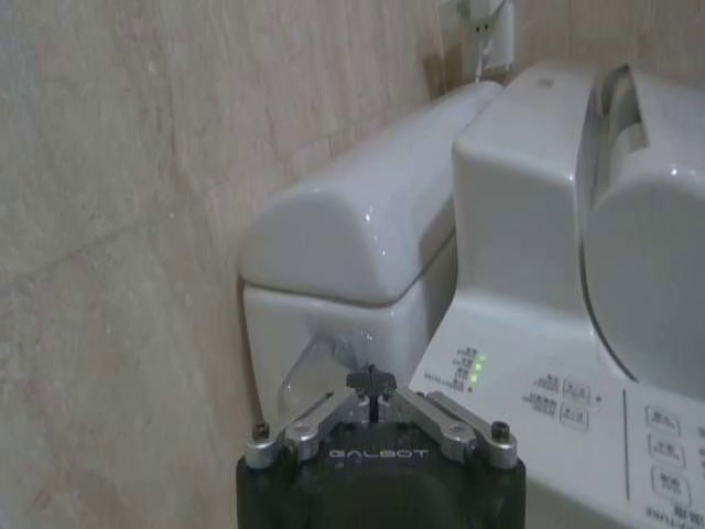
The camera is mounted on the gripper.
distance from the white tank at [364, 211] to the point at [556, 141] = 4.8 inches.
distance from the point at [110, 109] to the point at [444, 285] = 9.7 inches.
distance from the point at [29, 295] to the point at [540, 101] = 13.4 inches.
distance from the point at [654, 310] to the point at [664, 196] = 1.8 inches.
camera depth of the white tank at [364, 211] = 9.0 inches.
the point at [540, 101] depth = 10.6 inches.
the point at [29, 295] or the point at [444, 285] farther away = The point at [444, 285].
sensor-to-point at [654, 310] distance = 7.2 inches.
